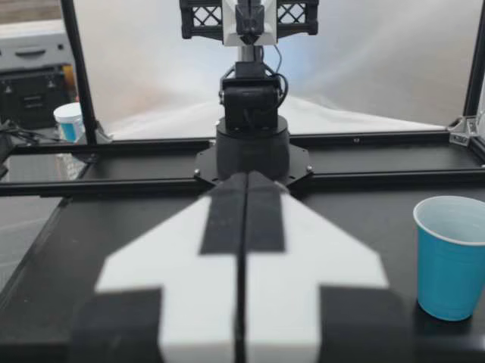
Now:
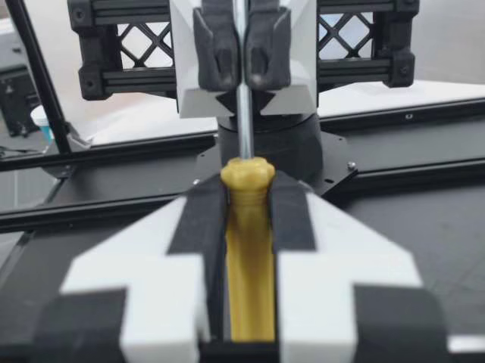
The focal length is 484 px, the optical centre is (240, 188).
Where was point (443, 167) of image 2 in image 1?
[372, 175]
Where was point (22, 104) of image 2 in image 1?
[18, 104]
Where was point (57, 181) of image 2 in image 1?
[85, 164]
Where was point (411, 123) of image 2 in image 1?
[357, 144]
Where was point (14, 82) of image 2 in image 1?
[13, 82]
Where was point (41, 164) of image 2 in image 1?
[71, 151]
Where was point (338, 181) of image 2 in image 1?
[298, 178]
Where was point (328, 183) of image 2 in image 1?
[291, 179]
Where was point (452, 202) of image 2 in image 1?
[375, 198]
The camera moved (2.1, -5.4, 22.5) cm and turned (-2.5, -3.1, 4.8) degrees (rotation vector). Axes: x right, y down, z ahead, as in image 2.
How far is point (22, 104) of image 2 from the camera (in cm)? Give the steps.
Same point in image 1: (18, 104)
Lens distortion: small
Corrected for the turn = (18, 104) rotated by (2.5, 3.1, -4.8) degrees = (40, 102)
Disparity in x = 40 - 22 = 18 px
Pixels from centre = 40 - 240 = -200 px
Depth = (focal length * move right - pixels from centre * move ahead) / disparity = (484 * 2.1 - (-200) * 22.5) / 18 = (1016.4 - (-4500)) / 18 = 5516.4 / 18 = 306.5 cm
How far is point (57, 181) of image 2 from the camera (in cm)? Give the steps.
Same point in image 1: (85, 164)
Lens distortion: small
Corrected for the turn = (85, 164) rotated by (2.5, 3.1, -4.8) degrees = (111, 155)
Disparity in x = 111 - 57 = 54 px
Pixels from centre = 111 - 240 = -129 px
Depth = (focal length * move right - pixels from centre * move ahead) / disparity = (484 * 2.1 - (-129) * 22.5) / 54 = (1016.4 - (-2902.5)) / 54 = 3918.9 / 54 = 72.6 cm
